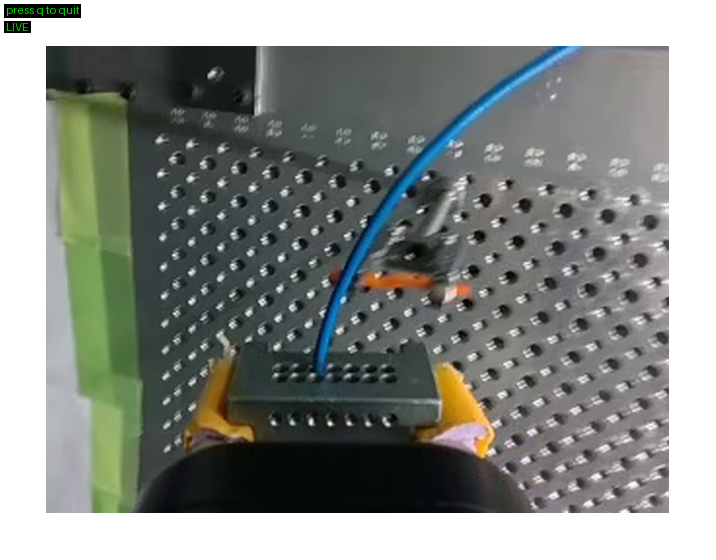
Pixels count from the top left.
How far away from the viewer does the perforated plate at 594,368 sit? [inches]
about 13.0 inches
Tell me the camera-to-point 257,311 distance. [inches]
about 14.4 inches
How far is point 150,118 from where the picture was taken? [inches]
about 13.5 inches
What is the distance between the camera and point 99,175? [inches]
about 14.3 inches
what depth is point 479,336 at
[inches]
about 13.3 inches
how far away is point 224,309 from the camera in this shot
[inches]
about 14.6 inches
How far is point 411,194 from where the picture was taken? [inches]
about 12.9 inches
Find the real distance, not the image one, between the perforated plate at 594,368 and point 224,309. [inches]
about 8.7 inches
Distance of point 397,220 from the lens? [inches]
about 13.0 inches
